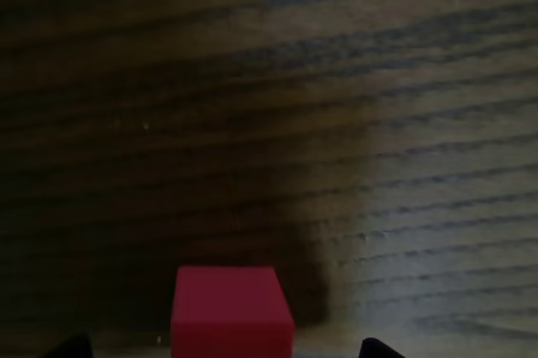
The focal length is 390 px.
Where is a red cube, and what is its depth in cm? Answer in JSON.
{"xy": [231, 342], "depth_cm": 7.7}
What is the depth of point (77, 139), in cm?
9.4
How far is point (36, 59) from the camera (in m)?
0.088
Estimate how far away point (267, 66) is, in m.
0.091
